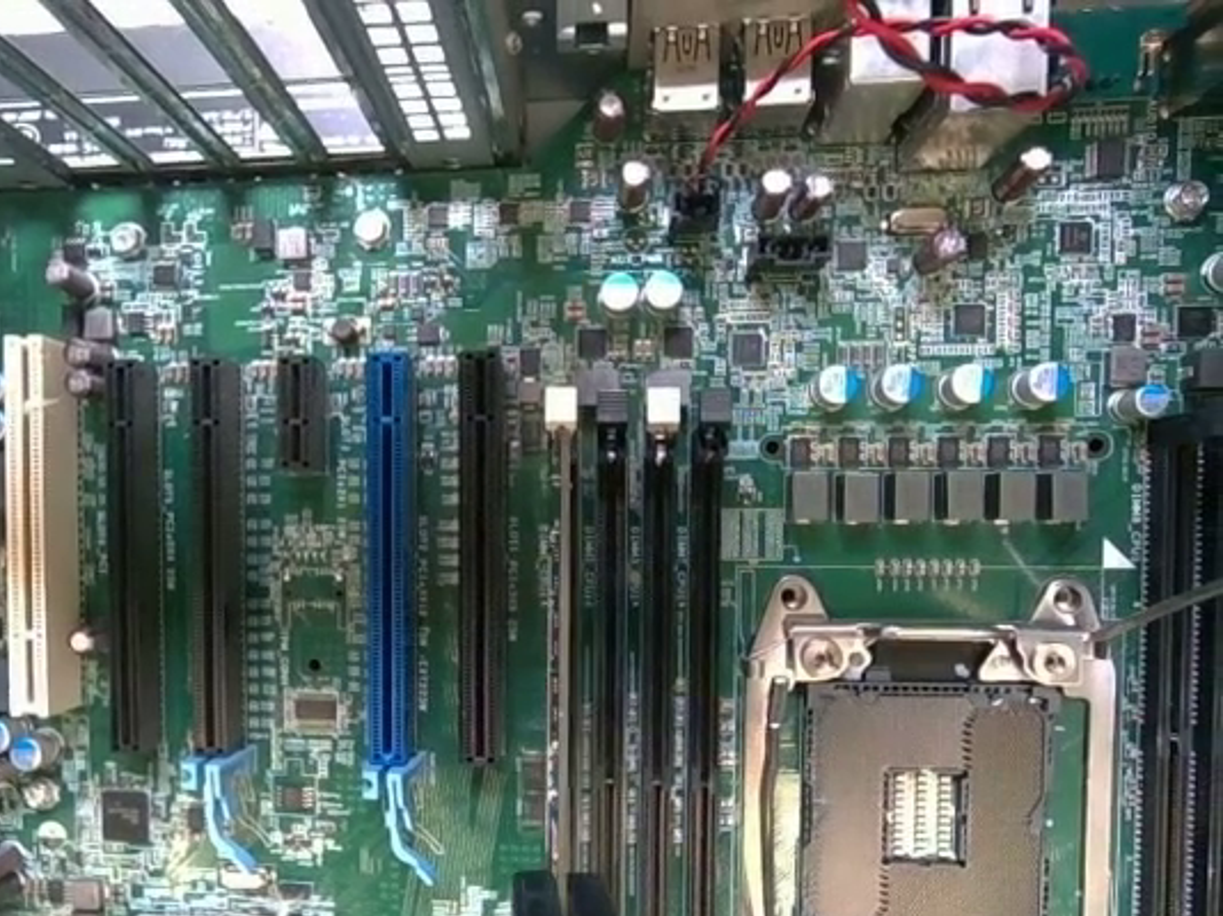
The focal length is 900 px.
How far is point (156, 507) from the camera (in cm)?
20.9
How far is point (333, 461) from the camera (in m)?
0.208
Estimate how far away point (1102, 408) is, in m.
0.188
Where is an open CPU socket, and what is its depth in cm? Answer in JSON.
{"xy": [921, 791], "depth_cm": 19.3}
